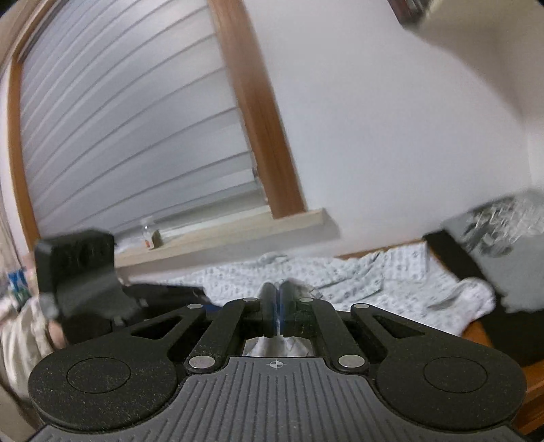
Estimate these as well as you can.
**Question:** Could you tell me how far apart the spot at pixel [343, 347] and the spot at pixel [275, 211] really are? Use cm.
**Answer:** 48.2

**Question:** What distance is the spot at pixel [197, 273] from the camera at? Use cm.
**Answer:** 65.4

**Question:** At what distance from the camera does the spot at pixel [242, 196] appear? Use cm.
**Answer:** 64.3

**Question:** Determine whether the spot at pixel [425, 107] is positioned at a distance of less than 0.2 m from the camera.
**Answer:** no

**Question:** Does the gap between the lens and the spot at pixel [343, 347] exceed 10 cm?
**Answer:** no

